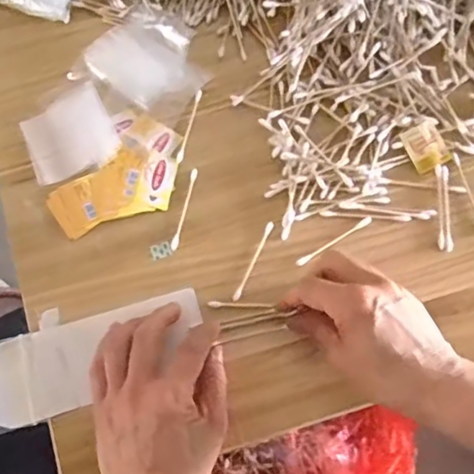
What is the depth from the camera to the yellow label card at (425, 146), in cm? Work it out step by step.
Edge pixels: (412, 127), (434, 169)
Actual span parallel to the image plane ~ 4.2 cm
Apparent span = sqrt((434 - 412)**2 + (169 - 127)**2) = 47 px
Focal length ~ 540 px
Distance from the camera = focal length * actual span / apparent span = 540 * 4.2 / 47 = 48.3 cm
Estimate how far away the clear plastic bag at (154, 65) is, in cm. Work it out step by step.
Edge pixels: (112, 90), (191, 31)
Actual span parallel to the image plane ~ 9.3 cm
Apparent span = sqrt((191 - 112)**2 + (90 - 31)**2) = 99 px
Distance from the camera = focal length * actual span / apparent span = 540 * 9.3 / 99 = 50.7 cm
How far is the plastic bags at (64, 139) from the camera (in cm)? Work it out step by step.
Edge pixels: (29, 156), (109, 115)
Actual span parallel to the image plane ~ 8.1 cm
Apparent span = sqrt((109 - 29)**2 + (156 - 115)**2) = 90 px
Distance from the camera = focal length * actual span / apparent span = 540 * 8.1 / 90 = 48.6 cm
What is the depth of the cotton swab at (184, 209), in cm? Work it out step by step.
Edge pixels: (195, 168), (173, 251)
Actual span parallel to the image plane ~ 7.4 cm
Apparent span = sqrt((195 - 173)**2 + (251 - 168)**2) = 86 px
Distance from the camera = focal length * actual span / apparent span = 540 * 7.4 / 86 = 46.5 cm
